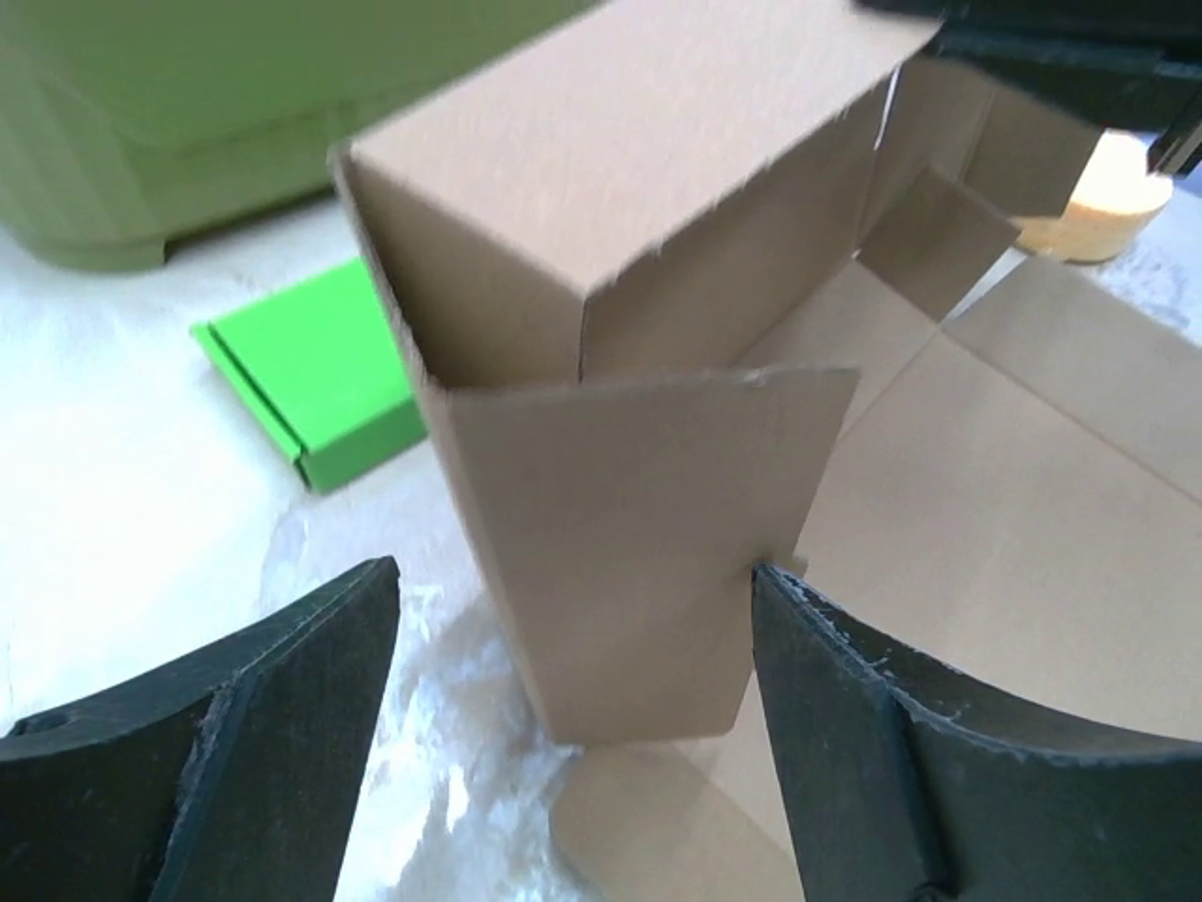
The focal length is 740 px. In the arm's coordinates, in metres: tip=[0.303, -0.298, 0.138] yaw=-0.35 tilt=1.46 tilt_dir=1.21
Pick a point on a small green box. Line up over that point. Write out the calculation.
Small green box: pixel (307, 356)
Spot straight below the gripper: (572, 577)
Error right in the picture ≈ -0.104 m
Error up in the picture ≈ 0.137 m
Picture right, in the arm's axes = (cos(yaw), sin(yaw)) = (cos(-0.35), sin(-0.35)) = (0.939, -0.343)
Picture up, in the arm's axes = (-sin(yaw), cos(yaw)) = (0.343, 0.939)
Move = error right · picture right + error up · picture up = -0.104 · (0.939, -0.343) + 0.137 · (0.343, 0.939) = (-0.051, 0.164) m
New position = tip + move = (0.303, -0.298) + (-0.051, 0.164) = (0.252, -0.134) m
Length of the move = √((-0.051)² + 0.164²) = 0.172 m
Already lined up (within 0.02 m)? 0.172 ≥ 0.02, so no
